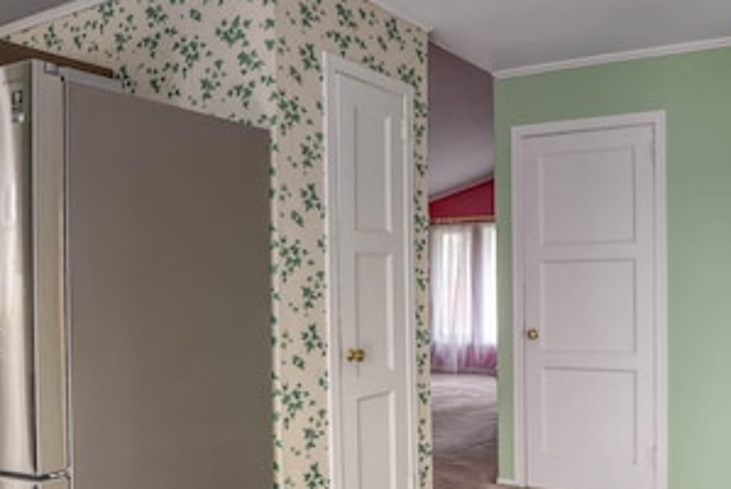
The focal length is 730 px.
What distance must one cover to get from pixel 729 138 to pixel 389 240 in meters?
1.83

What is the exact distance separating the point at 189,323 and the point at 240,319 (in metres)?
0.21

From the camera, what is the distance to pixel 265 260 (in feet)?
8.95

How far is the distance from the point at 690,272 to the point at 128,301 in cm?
270

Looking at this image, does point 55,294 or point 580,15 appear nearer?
point 55,294

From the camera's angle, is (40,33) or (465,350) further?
(465,350)

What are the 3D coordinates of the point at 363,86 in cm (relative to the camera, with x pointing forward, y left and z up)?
(317, -1, 65)

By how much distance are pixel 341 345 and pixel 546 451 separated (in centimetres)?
171

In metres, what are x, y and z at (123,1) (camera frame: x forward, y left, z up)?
(3.27, 0.95, 0.97)

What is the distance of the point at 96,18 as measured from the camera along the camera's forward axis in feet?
11.1

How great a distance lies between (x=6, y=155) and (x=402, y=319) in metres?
1.68

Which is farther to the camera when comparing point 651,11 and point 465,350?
point 465,350

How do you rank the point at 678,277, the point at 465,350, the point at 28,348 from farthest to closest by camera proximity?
the point at 465,350, the point at 678,277, the point at 28,348

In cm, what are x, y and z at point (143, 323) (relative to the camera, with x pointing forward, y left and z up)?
(235, 65, -25)

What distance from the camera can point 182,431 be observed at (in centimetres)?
240

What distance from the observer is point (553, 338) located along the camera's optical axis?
158 inches

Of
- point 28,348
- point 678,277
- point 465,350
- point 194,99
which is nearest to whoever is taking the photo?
point 28,348

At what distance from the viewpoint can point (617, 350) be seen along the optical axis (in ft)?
12.4

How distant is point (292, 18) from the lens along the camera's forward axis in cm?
284

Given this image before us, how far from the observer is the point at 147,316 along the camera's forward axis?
237cm

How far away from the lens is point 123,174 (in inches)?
92.1

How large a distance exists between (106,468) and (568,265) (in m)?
2.64

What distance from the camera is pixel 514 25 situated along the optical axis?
3.52 m
